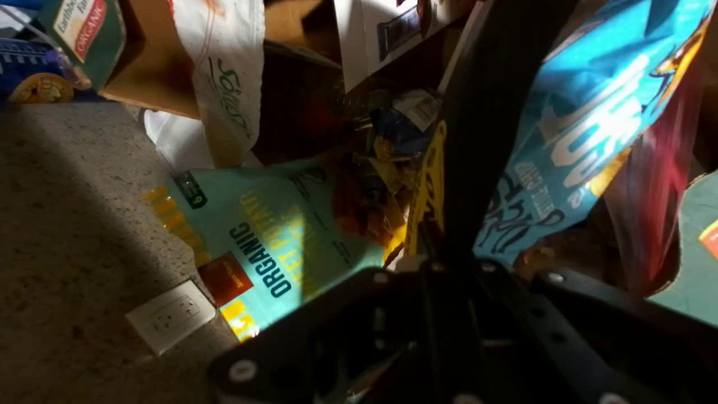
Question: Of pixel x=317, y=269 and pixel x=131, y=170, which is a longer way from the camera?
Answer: pixel x=131, y=170

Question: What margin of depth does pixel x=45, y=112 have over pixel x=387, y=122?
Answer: approximately 177 millimetres

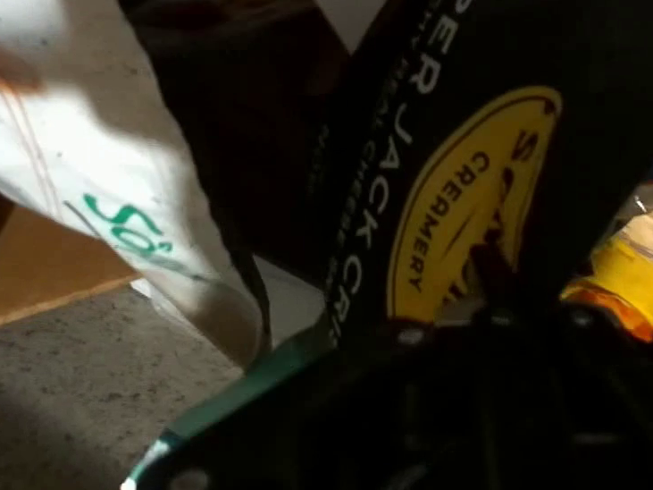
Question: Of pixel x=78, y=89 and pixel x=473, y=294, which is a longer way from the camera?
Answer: pixel x=78, y=89

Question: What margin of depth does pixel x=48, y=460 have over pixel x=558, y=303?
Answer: approximately 418 millimetres

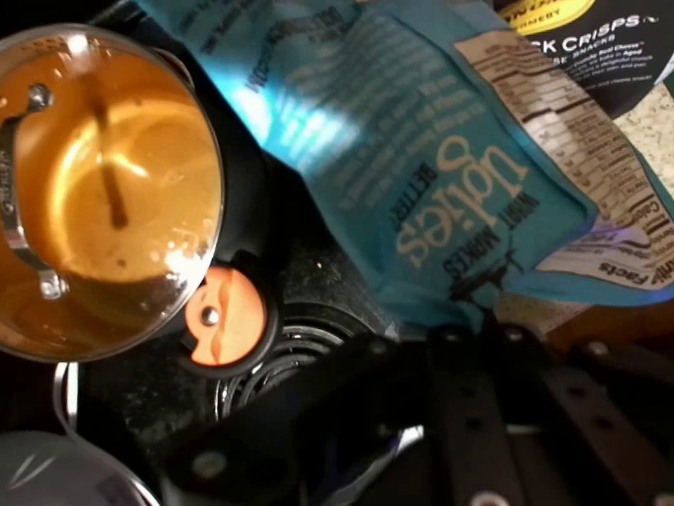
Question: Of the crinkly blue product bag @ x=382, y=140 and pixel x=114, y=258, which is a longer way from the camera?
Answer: pixel x=114, y=258

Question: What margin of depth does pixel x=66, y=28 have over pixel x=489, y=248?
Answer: approximately 231 millimetres

